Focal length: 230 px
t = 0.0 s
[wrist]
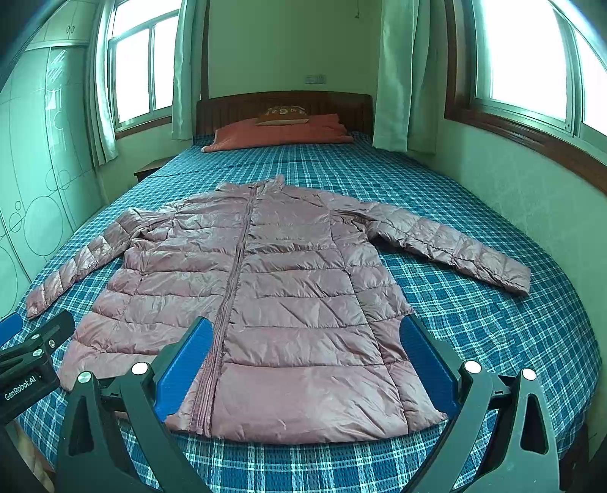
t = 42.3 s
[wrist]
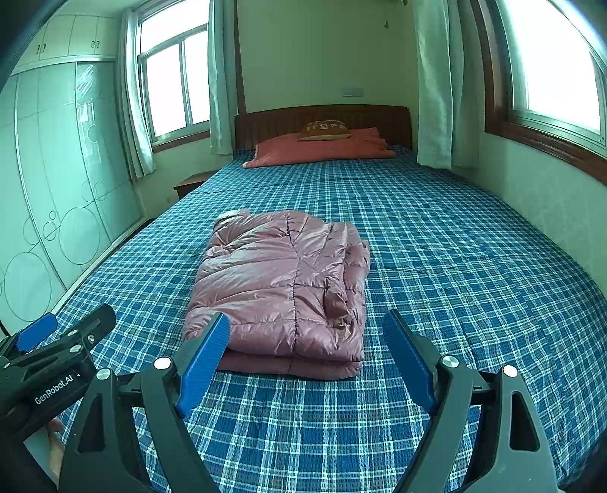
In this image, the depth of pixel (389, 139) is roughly 173 cm.
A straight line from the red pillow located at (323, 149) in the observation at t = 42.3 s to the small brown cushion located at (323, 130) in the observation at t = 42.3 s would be 19 cm long.
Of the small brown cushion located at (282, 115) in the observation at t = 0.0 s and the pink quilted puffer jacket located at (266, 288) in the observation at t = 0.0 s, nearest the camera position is the pink quilted puffer jacket.
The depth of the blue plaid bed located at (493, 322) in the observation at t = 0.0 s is 27 cm.
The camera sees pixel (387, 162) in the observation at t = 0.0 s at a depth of 102 cm.
